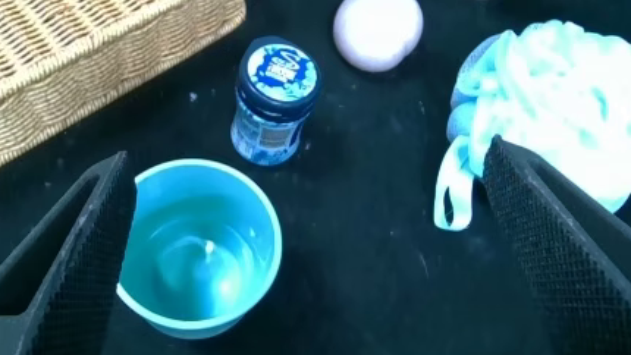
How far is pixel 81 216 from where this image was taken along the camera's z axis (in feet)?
0.29

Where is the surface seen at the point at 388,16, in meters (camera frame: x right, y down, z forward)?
(0.053, -0.118, 0.355)

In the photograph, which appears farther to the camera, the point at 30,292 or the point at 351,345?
the point at 351,345

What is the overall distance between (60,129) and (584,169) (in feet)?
1.10

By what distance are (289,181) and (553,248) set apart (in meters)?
0.24

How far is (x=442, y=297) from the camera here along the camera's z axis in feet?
1.06

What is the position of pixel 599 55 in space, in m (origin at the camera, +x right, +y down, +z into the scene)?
(0.176, -0.076, 0.311)

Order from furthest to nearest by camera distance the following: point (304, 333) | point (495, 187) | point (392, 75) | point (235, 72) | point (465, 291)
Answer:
point (392, 75) → point (235, 72) → point (465, 291) → point (304, 333) → point (495, 187)

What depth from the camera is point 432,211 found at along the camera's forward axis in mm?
346

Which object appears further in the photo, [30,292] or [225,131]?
[225,131]

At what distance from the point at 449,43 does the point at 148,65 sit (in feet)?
0.83

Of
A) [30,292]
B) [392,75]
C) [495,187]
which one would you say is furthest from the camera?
[392,75]

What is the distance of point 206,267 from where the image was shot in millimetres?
290

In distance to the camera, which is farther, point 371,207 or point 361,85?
point 361,85

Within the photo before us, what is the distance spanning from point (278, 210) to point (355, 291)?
2.88 inches

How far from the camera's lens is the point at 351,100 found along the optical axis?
371mm

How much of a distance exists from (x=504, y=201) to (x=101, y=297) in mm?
93

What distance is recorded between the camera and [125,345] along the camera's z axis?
265 millimetres

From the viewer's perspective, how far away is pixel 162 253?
0.28m

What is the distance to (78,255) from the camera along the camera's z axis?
3.18 inches

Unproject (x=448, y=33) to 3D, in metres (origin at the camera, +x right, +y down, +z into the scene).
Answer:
(0.114, -0.125, 0.423)

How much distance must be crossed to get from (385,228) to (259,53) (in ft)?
0.48

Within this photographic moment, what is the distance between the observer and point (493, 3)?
17.69 inches
